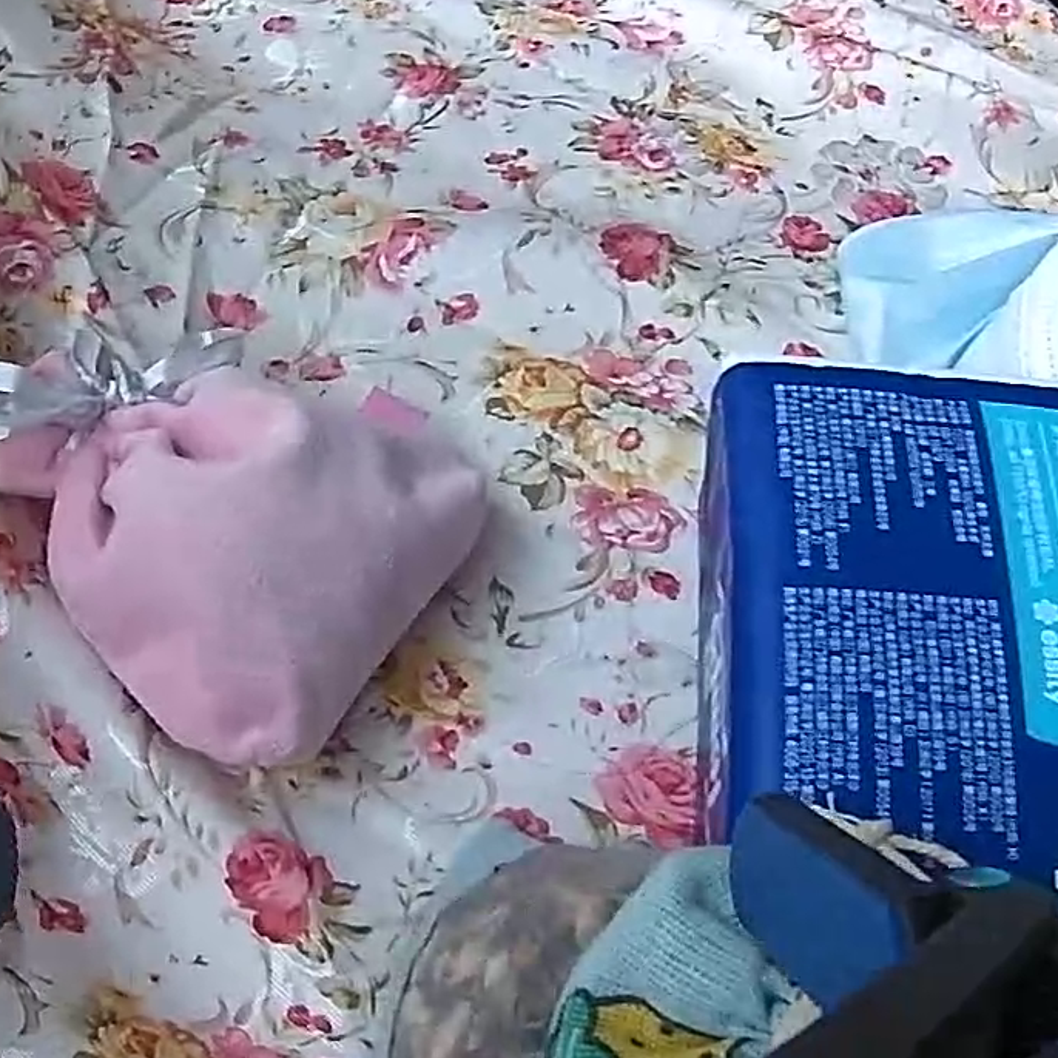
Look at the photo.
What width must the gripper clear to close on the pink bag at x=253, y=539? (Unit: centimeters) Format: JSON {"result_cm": 8}
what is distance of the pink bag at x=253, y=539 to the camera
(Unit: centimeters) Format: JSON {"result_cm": 22}
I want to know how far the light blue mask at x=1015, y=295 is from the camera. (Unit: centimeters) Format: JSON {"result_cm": 24}
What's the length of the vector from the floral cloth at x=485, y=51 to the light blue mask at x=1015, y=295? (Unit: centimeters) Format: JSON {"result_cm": 20}
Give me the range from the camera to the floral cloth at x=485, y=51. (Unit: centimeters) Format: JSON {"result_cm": 36}
